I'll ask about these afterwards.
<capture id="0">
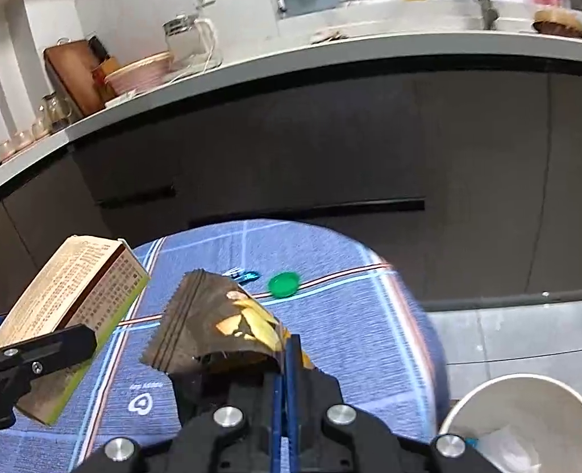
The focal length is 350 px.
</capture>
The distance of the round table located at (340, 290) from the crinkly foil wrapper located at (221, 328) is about 0.269 m.
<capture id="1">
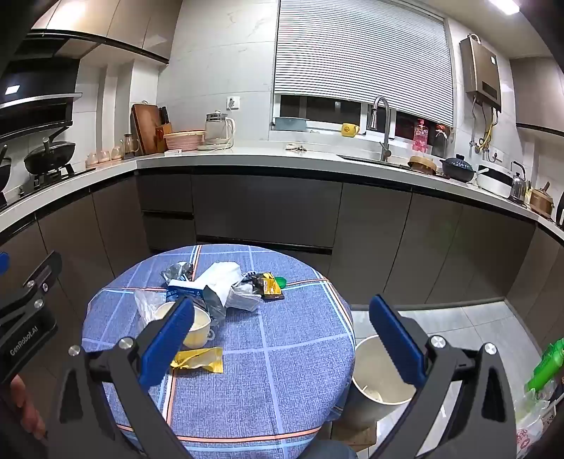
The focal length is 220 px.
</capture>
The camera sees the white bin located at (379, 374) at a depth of 0.471 m.
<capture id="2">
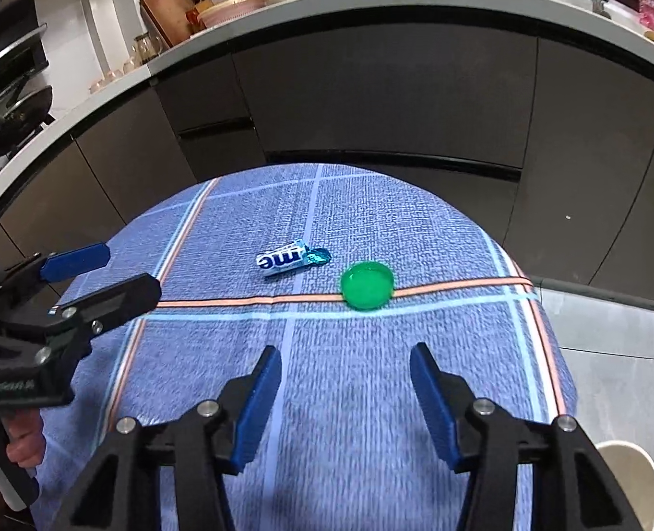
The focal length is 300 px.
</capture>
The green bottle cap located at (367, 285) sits 0.201 m from the camera.
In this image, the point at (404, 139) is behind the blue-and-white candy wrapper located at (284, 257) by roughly 0.388 m.
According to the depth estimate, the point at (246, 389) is 0.089 m from the camera.
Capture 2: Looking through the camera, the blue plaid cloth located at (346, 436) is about 0.140 m away.
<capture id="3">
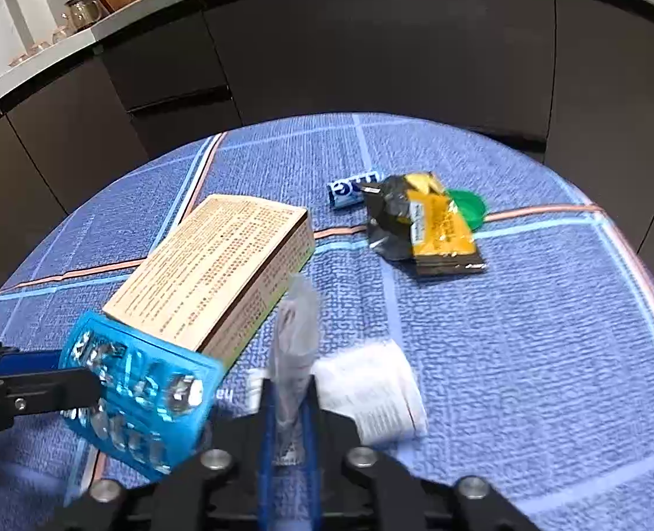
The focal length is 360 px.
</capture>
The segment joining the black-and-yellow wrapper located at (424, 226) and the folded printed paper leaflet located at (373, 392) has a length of 0.095 m.
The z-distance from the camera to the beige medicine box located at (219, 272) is 0.171 m.
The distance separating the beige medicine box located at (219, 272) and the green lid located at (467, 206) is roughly 0.155 m.
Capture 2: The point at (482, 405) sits 0.070 m from the camera.
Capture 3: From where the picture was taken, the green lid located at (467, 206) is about 0.216 m away.
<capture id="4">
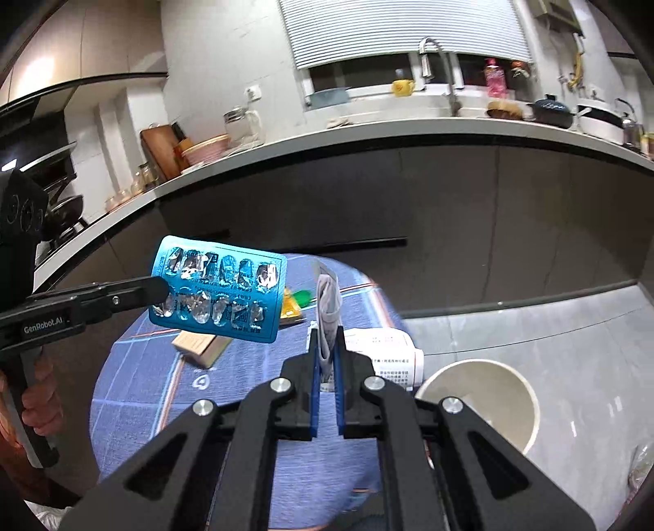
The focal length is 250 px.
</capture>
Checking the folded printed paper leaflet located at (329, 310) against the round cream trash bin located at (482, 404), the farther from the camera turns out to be the round cream trash bin.
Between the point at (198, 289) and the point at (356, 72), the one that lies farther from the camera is the point at (356, 72).
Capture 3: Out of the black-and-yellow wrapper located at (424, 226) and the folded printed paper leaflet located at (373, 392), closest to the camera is the folded printed paper leaflet.
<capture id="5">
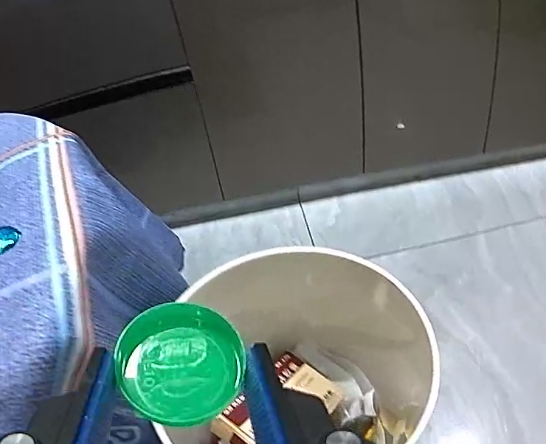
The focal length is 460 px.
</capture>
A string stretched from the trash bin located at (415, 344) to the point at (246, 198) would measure 0.786 m.
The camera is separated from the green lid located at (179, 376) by 0.117 m.
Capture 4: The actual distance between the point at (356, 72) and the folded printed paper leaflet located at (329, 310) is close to 1.476 m.
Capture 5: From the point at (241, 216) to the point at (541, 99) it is 0.831 m.
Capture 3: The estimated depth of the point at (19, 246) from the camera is 0.584 m.
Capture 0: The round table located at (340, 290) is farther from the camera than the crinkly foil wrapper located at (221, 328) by 0.257 m.
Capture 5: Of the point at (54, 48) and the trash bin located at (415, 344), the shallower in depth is the trash bin located at (415, 344).
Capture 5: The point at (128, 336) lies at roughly 0.123 m from the camera.
